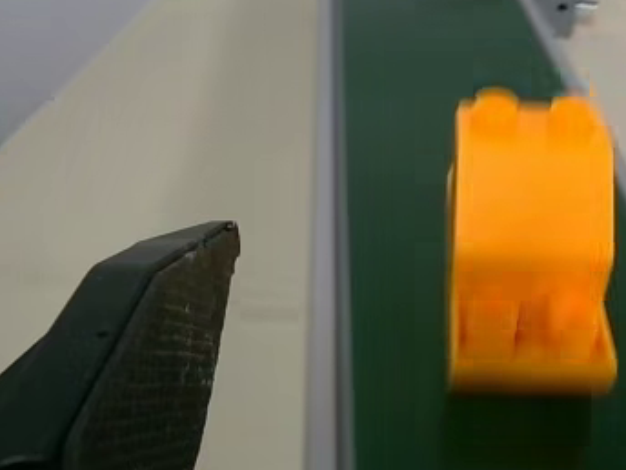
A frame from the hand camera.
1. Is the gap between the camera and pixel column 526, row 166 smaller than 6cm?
No.
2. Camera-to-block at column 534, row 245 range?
The depth is 11.3cm.
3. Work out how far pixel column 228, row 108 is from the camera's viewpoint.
Somewhere near 38.6cm.
